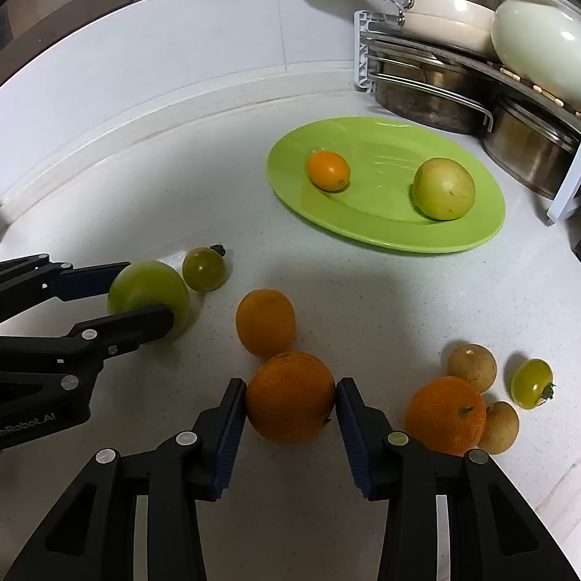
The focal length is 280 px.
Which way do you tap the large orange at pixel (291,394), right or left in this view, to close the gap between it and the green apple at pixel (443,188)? right
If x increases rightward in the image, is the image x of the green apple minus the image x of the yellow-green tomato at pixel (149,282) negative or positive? positive
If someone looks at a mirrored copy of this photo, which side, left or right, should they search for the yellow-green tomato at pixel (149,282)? right
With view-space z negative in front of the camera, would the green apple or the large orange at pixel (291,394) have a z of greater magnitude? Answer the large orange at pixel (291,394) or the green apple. the green apple
